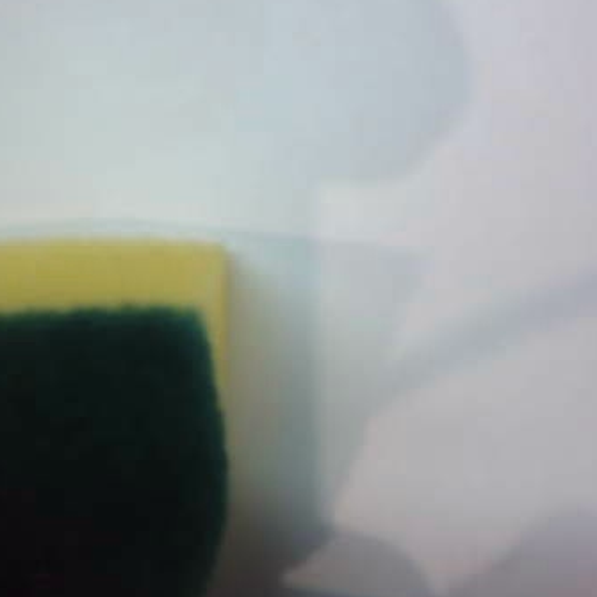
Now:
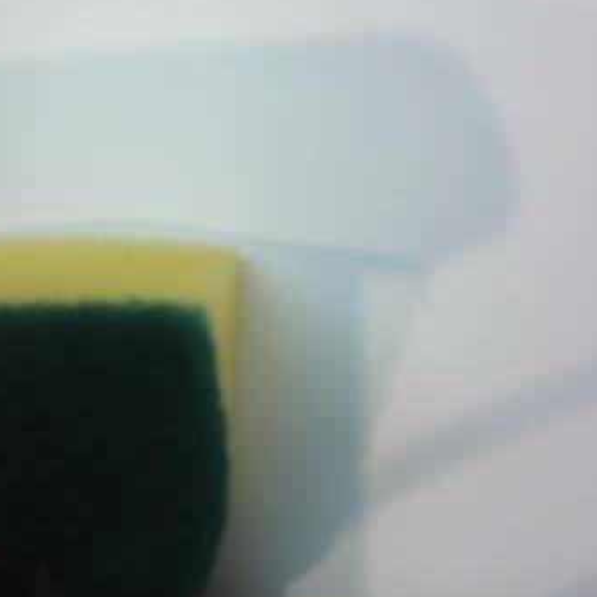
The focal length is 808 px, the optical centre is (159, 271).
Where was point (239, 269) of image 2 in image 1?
moved
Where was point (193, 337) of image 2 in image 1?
moved
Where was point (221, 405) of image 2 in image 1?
moved
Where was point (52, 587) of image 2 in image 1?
on the gripper
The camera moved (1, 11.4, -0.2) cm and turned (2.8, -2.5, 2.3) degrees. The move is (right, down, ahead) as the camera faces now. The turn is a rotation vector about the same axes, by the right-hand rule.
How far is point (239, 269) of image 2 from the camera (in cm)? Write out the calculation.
In image 1: it moved, so can't triangulate
Estimated depth ≈ 9.0 cm
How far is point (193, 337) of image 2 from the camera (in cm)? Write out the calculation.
In image 1: it moved, so can't triangulate
Estimated depth ≈ 8.4 cm
